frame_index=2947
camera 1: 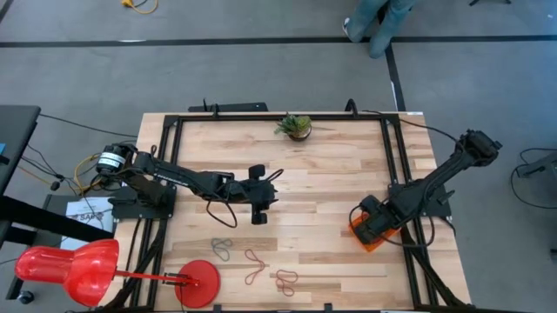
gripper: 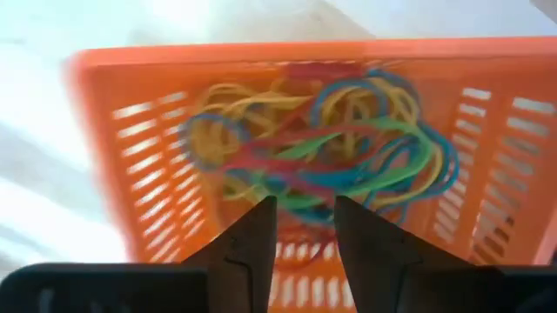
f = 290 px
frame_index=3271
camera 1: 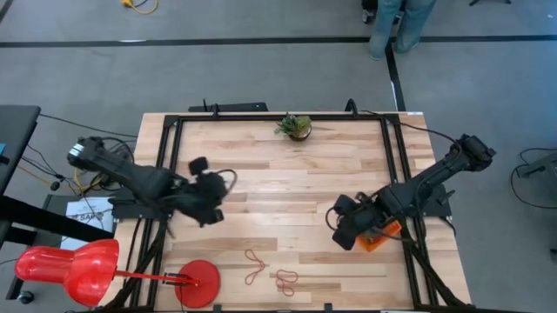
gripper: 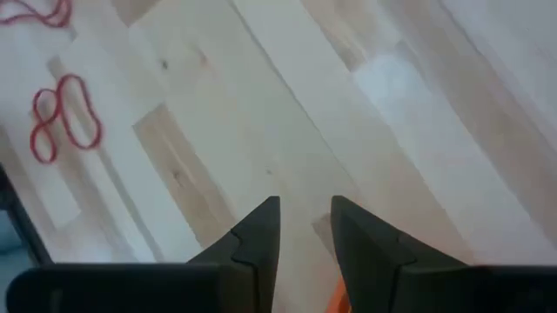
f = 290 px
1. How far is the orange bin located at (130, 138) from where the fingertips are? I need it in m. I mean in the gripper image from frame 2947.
0.070 m.
